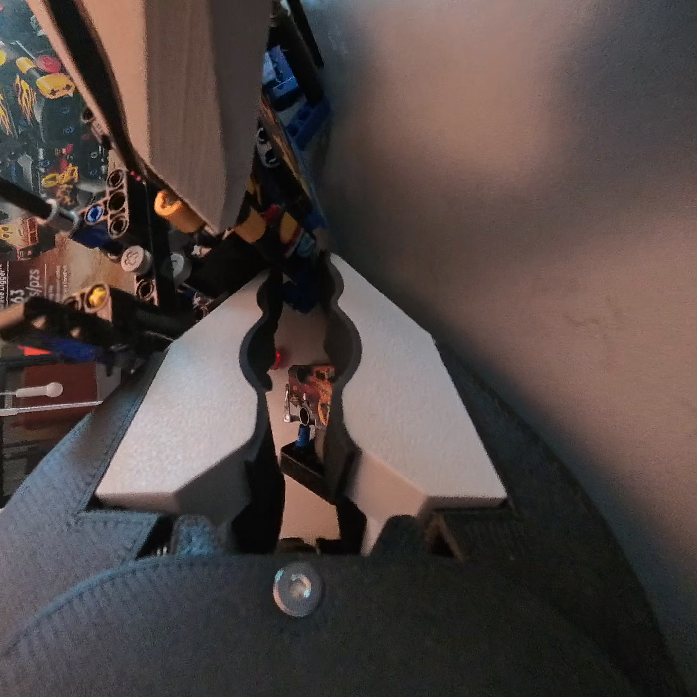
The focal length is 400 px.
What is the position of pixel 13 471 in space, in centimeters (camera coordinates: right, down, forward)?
(-121.0, 44.2, 133.9)

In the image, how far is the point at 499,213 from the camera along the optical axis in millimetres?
96

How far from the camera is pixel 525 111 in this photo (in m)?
0.09

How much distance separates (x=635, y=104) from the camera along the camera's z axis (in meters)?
0.07

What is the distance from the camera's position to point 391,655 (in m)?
0.05

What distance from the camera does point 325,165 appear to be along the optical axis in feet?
0.50

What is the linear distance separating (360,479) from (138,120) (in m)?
0.07

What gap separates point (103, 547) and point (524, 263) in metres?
0.10

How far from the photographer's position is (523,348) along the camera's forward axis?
0.310ft

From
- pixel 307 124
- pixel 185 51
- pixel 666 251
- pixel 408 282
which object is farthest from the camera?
pixel 307 124

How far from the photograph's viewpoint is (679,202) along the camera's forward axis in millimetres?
71

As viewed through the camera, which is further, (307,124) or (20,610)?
(307,124)

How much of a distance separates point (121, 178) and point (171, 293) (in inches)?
1.44

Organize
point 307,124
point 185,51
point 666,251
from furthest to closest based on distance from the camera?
1. point 307,124
2. point 666,251
3. point 185,51

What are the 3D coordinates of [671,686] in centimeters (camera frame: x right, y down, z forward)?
(3.5, 3.7, 5.3)

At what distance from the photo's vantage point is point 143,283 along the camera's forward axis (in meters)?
0.10

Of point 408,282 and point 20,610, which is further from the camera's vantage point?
point 408,282

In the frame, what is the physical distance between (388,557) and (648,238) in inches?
2.73

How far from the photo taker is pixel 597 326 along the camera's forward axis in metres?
0.08

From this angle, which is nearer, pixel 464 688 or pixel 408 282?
pixel 464 688

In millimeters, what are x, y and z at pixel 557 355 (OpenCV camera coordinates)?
(42, 1, 89)

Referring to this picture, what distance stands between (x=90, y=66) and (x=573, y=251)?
0.314ft

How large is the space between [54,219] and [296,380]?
3.85 inches
